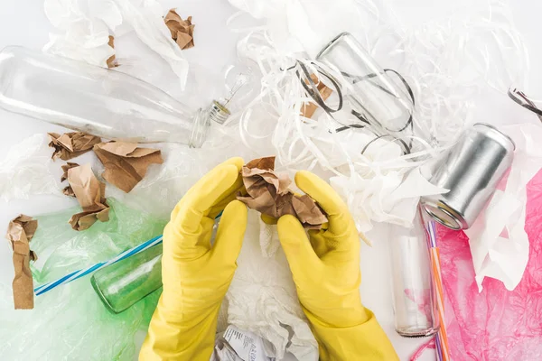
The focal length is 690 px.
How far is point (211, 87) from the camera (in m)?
0.867
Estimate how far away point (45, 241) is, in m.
0.826
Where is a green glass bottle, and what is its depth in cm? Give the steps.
Location: (129, 279)
Endpoints: (100, 298), (161, 258)
Size in the image = √((161 - 100)² + (298 - 258)²) = 73 px
Actual size ≈ 8.4 cm
Distance = focal length · actual size / size in the image = 690 · 8.4 / 73 = 79.4 cm
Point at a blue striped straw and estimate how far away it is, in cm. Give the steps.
Location: (97, 266)
Endpoints: (34, 292), (161, 239)
Size in the image = √((161 - 34)² + (292 - 239)²) = 138 px
Actual size ≈ 15.6 cm
Distance = focal length · actual size / size in the image = 690 · 15.6 / 138 = 78.0 cm
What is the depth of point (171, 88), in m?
0.864
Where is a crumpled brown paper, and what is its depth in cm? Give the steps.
Location: (23, 259)
Endpoints: (21, 215), (23, 309)
Size in the image = √((23 - 21)² + (309 - 215)²) = 94 px
Actual size ≈ 10.8 cm
Distance = focal length · actual size / size in the image = 690 · 10.8 / 94 = 79.3 cm
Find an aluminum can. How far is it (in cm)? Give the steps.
Location: (469, 175)
Endpoints: (440, 222), (497, 129)
Size in the image = √((497 - 440)² + (222 - 129)²) = 109 px
Actual size ≈ 12.8 cm
Distance = focal length · actual size / size in the image = 690 · 12.8 / 109 = 81.0 cm
